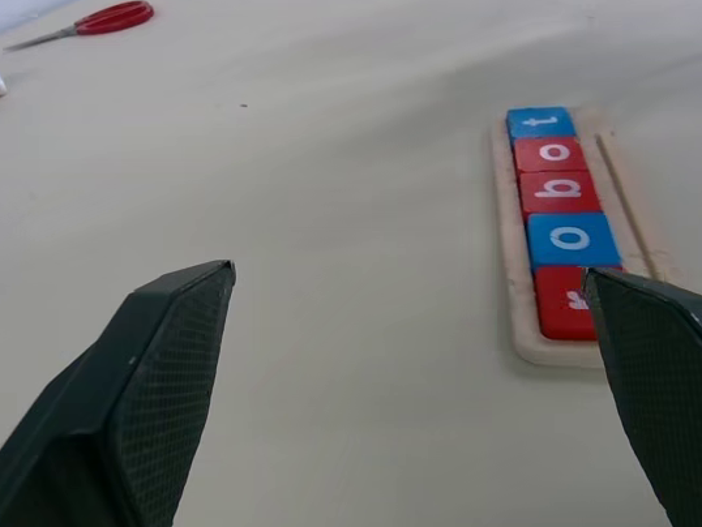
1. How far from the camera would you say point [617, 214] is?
Approximately 22.5 centimeters.
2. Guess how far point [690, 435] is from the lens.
Approximately 6.7 centimeters.
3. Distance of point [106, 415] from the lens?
Approximately 5.8 centimeters.
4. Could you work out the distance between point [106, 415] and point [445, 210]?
Approximately 22.0 centimeters.
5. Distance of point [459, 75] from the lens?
Approximately 36.0 centimeters.
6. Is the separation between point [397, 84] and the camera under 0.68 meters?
Yes.
